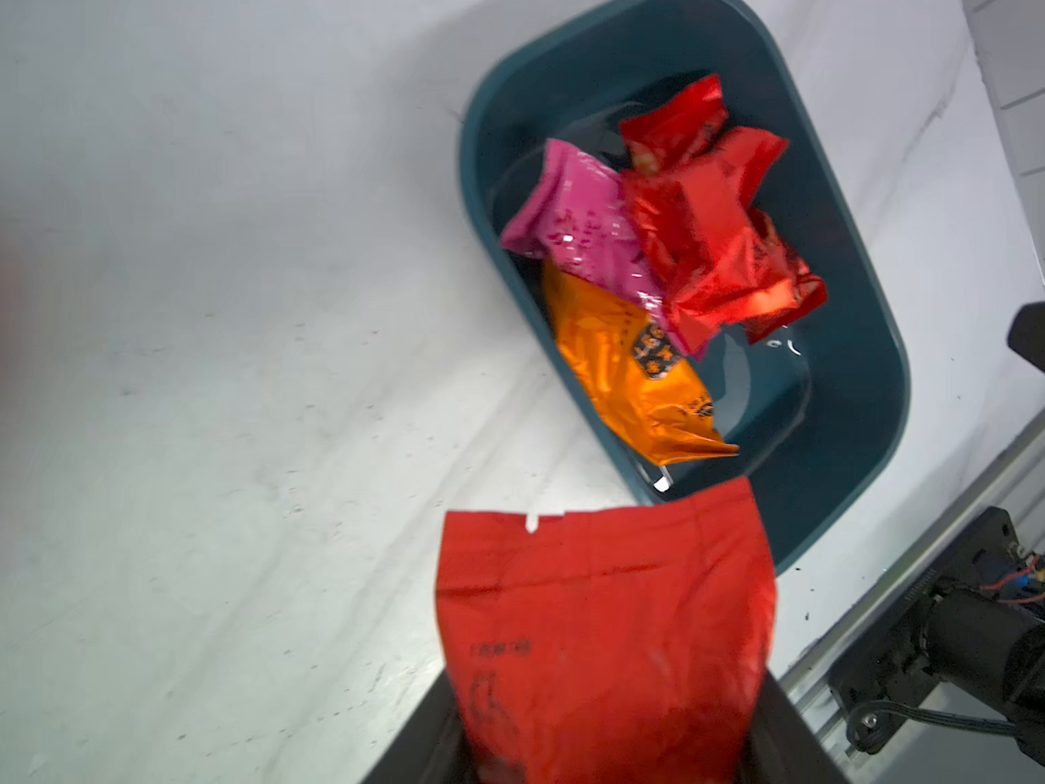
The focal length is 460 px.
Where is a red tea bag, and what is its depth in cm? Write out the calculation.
Location: (607, 619)
Opposite edges: (447, 663), (772, 626)
Apparent size = √((772 - 447)² + (663 - 626)²) = 327 px
Physical size ≈ 4.4 cm
Depth = focal length · physical size / apparent size = 460 · 4.4 / 327 = 6.2 cm
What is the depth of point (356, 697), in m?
0.22
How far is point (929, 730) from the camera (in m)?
0.37
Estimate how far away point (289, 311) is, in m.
0.20
